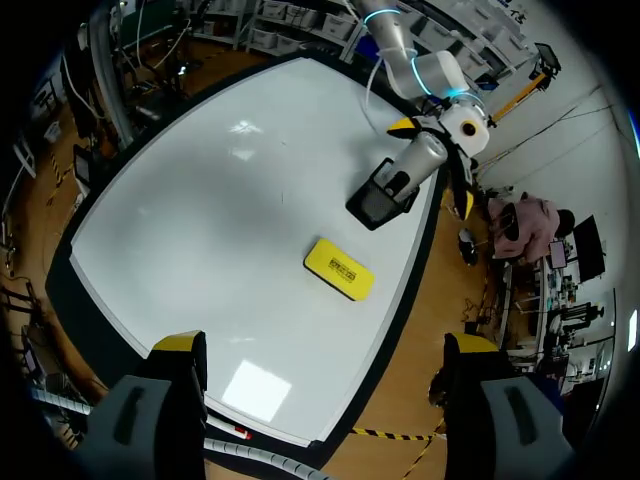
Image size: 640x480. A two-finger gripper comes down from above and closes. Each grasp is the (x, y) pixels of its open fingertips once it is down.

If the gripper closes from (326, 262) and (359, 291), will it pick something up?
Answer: No

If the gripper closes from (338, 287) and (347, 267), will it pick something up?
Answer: No

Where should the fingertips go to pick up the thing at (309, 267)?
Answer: [[332, 299], [355, 258]]

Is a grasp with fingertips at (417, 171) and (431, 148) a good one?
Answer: Yes

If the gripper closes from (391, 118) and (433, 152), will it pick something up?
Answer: No

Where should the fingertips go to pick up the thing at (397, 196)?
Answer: [[399, 140], [442, 179]]

